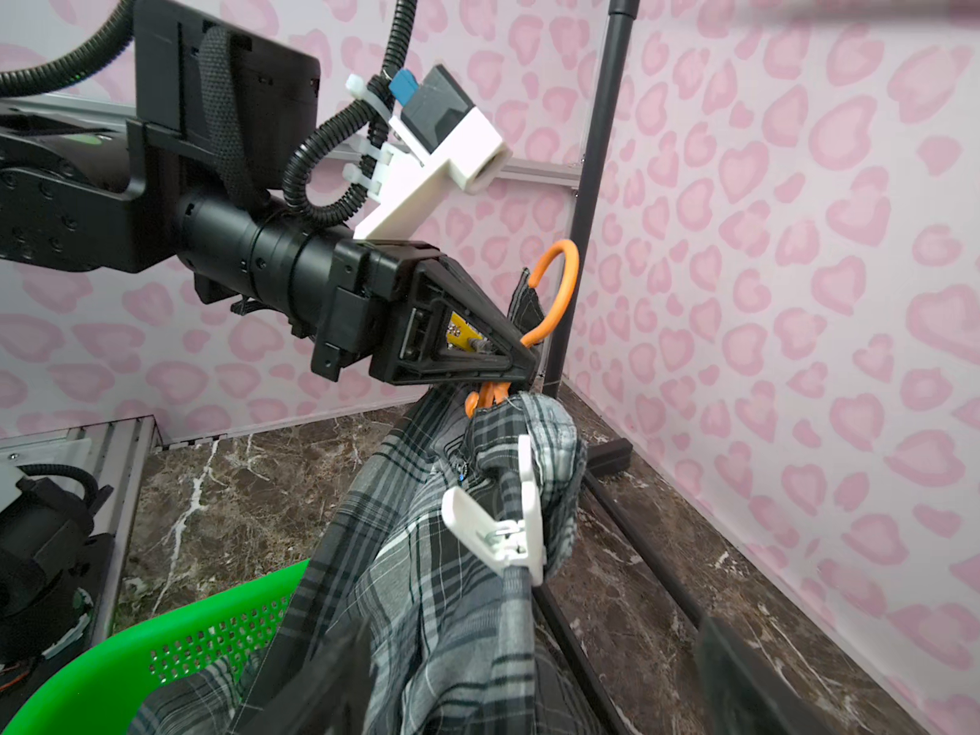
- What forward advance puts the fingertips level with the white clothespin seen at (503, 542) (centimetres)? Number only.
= 4.7
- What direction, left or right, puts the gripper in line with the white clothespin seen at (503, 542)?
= left
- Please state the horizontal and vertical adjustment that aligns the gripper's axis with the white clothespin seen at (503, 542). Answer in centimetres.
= left 1.2 / down 3.4
